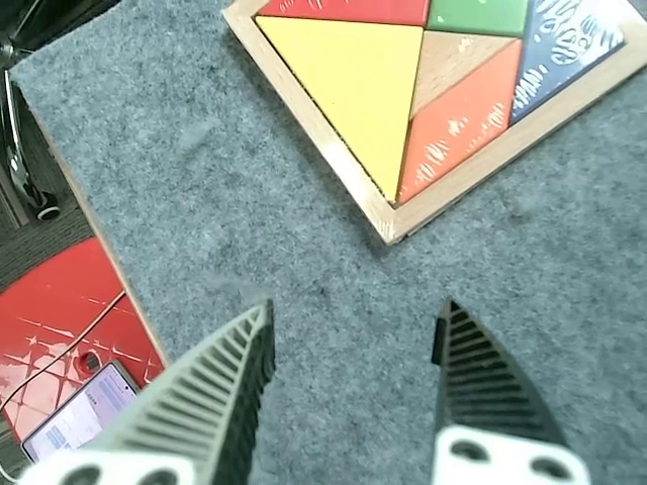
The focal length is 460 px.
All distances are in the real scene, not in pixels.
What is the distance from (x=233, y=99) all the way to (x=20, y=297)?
1.791ft

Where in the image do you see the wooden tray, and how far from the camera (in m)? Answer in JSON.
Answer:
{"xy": [308, 112], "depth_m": 0.205}

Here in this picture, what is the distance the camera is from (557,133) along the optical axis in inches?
7.77

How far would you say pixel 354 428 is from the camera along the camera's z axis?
20.1 centimetres

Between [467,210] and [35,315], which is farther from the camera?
[35,315]

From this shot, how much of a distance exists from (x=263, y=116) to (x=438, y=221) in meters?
0.095

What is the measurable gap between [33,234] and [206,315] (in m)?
0.926

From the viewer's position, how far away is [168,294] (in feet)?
0.713

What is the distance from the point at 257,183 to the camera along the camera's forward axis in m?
0.216

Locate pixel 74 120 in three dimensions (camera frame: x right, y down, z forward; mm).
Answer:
(-122, -63, 232)

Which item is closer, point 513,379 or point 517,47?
point 513,379

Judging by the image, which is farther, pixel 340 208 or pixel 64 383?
pixel 64 383

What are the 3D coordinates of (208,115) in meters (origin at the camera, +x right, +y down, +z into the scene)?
(-0.052, -0.063, 0.222)

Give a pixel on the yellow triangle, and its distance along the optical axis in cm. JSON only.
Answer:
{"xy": [354, 82], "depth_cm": 20.3}

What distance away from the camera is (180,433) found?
8.3 cm

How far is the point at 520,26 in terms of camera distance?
0.193m

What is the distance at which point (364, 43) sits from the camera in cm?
20.3

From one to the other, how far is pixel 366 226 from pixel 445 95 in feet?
0.215

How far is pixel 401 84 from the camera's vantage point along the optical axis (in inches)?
7.86
